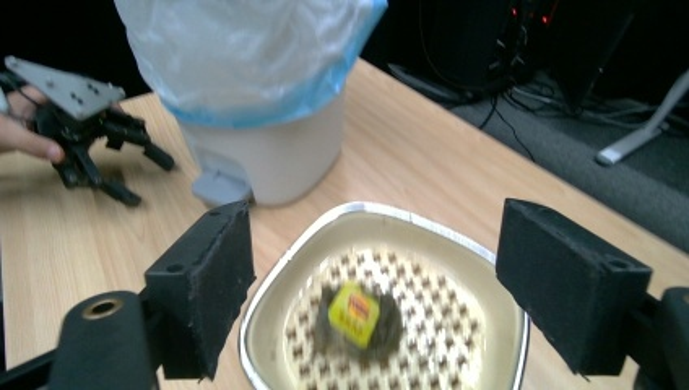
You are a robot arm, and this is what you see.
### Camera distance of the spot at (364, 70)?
26.5 inches

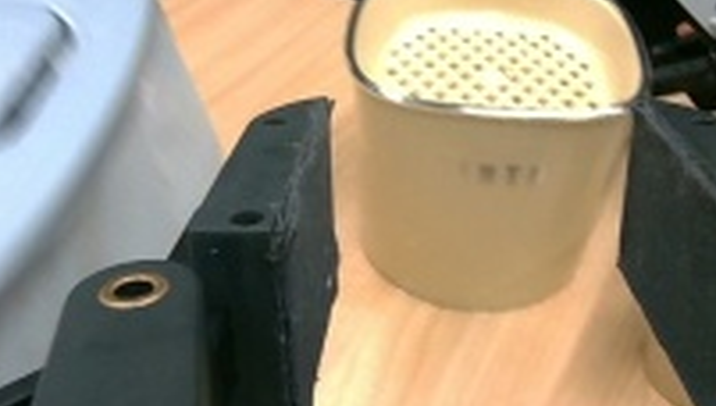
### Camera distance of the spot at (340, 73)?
23.3 inches

